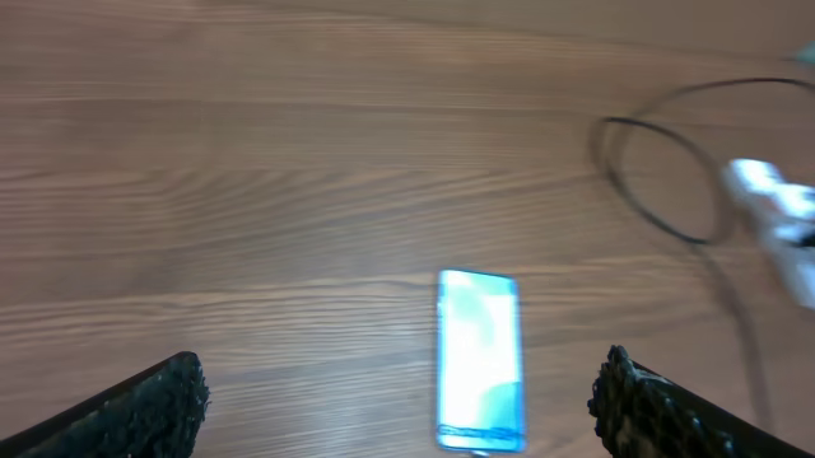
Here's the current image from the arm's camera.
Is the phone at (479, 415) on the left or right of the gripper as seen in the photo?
right
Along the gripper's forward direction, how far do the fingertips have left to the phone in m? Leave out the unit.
0.175
